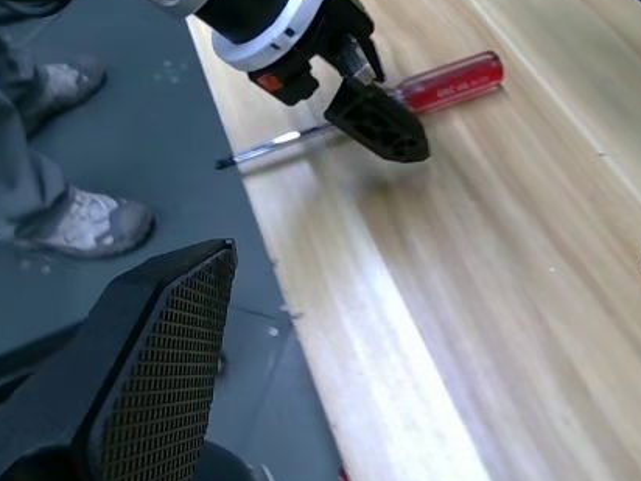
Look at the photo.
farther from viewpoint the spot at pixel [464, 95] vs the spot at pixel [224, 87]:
The spot at pixel [224, 87]
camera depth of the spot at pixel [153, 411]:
72 millimetres
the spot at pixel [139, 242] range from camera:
1168 millimetres
